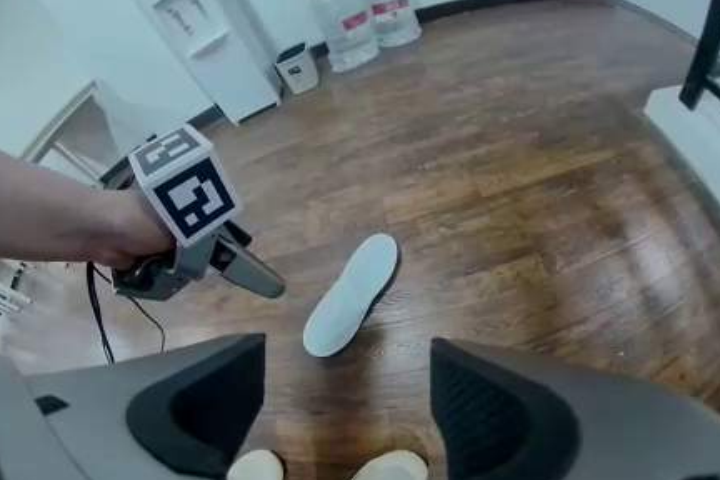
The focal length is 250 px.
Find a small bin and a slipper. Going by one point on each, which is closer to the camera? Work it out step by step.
Small bin: pixel (295, 64), depth ≈ 116.9 cm
Slipper: pixel (335, 319), depth ≈ 55.5 cm
Comparison: 55.5 < 116.9
Closer to the camera: slipper
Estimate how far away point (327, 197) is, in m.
0.793
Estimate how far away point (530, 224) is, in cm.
53.2
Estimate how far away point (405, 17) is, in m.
1.143
